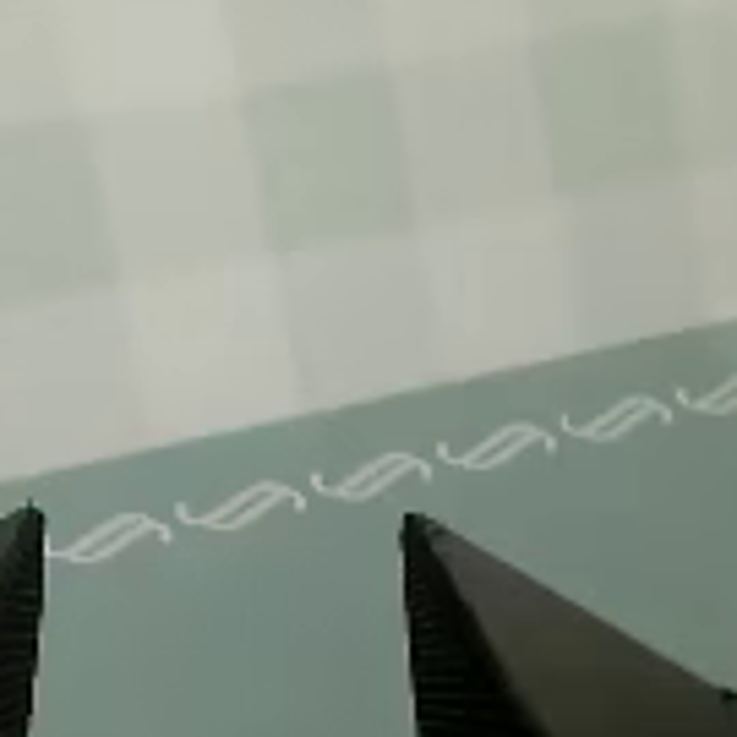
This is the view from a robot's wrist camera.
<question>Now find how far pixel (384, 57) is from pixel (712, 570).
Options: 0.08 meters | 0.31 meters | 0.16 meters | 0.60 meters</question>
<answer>0.16 meters</answer>
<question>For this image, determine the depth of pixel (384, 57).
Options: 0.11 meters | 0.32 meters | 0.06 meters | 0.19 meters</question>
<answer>0.32 meters</answer>
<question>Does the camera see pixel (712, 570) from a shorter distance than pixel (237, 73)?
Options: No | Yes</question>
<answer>No</answer>
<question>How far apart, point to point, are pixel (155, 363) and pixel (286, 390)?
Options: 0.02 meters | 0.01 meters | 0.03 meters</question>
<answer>0.03 meters</answer>
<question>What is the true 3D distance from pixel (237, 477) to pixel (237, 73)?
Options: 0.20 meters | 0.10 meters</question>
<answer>0.10 meters</answer>
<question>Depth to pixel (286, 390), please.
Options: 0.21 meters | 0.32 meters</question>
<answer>0.32 meters</answer>
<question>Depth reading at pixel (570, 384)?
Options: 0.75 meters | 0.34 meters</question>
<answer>0.34 meters</answer>
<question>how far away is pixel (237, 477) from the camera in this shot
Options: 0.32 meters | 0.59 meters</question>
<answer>0.32 meters</answer>
